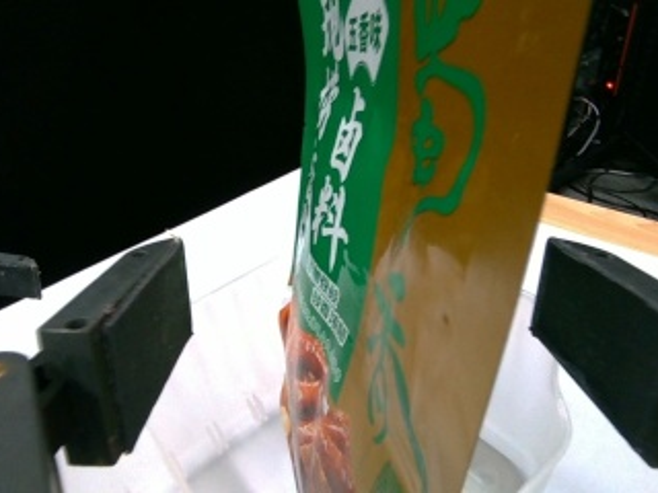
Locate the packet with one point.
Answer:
(401, 206)

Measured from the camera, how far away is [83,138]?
37.18 inches

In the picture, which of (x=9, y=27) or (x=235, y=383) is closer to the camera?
(x=235, y=383)

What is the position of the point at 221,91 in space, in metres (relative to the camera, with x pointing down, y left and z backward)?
(-0.375, 0.260, -1.073)

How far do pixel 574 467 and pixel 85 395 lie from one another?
22.5 centimetres

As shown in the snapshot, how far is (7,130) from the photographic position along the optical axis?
0.864 m

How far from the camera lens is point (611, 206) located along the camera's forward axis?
5.004 ft

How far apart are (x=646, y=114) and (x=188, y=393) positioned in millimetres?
1818

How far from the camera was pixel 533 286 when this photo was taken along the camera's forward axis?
0.317m

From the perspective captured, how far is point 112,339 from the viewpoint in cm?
6.6

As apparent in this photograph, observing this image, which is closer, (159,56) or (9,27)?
(9,27)

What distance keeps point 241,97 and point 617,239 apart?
0.947 metres

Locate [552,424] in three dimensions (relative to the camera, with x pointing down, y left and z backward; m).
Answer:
(0.071, -0.089, -0.178)

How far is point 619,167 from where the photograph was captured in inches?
67.84

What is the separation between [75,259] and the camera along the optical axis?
1.030 meters

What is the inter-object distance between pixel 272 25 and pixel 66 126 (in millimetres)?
526

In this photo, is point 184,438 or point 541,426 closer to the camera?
point 541,426

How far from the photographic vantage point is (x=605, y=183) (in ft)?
5.458
